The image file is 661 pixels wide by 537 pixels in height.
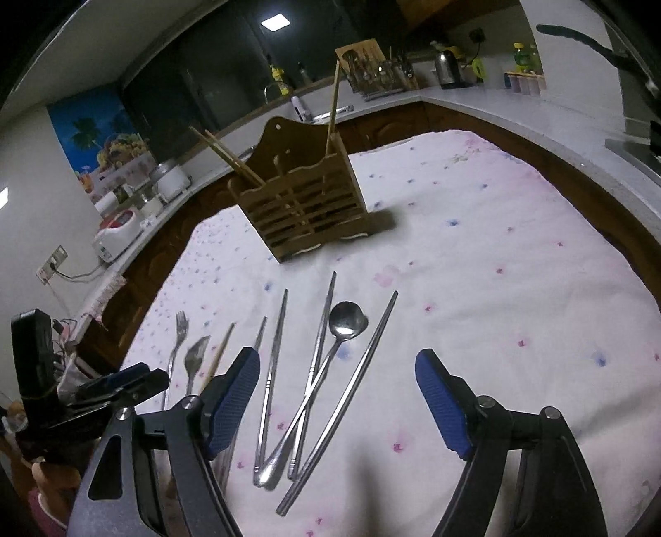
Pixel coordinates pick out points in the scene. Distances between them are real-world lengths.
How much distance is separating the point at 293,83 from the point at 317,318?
188.8 cm

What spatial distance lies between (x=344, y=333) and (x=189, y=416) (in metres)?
0.175

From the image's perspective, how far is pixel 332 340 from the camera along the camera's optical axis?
0.768 ft

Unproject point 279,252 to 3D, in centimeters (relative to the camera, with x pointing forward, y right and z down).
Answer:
(35.9, -8.2, -4.4)

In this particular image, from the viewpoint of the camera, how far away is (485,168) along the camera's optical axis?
342 mm

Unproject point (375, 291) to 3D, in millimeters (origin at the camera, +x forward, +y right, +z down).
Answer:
(258, 40, 8)

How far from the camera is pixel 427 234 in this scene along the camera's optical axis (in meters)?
0.286

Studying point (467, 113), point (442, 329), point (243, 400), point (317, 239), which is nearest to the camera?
point (243, 400)

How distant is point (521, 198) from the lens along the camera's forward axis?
263mm

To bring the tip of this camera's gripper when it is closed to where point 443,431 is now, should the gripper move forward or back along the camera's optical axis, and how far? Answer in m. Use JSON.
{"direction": "back", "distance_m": 0.053}

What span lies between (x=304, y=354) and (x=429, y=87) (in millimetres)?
1753

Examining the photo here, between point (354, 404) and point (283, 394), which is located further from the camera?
point (283, 394)

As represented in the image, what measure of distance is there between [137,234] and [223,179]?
0.616m

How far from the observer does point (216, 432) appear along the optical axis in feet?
0.214

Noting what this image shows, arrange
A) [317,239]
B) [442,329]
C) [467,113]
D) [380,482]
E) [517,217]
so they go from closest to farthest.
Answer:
[380,482] → [442,329] → [517,217] → [317,239] → [467,113]

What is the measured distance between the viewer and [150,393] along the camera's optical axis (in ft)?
0.493

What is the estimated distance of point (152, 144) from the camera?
1.678 metres

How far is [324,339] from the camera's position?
239 mm

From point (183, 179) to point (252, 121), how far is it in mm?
675

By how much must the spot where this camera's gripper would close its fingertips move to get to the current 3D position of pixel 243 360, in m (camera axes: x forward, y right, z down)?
(-0.029, -0.040, -0.003)

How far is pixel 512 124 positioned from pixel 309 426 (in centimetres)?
61.9

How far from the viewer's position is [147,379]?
0.153m

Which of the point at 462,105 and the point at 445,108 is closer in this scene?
the point at 462,105

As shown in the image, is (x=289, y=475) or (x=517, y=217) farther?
(x=517, y=217)

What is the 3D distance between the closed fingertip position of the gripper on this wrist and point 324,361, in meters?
0.098

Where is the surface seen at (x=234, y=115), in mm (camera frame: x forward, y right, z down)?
(1625, -823, -1358)

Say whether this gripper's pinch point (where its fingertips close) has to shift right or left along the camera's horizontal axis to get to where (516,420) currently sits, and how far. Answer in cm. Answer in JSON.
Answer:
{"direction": "right", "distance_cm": 6.0}
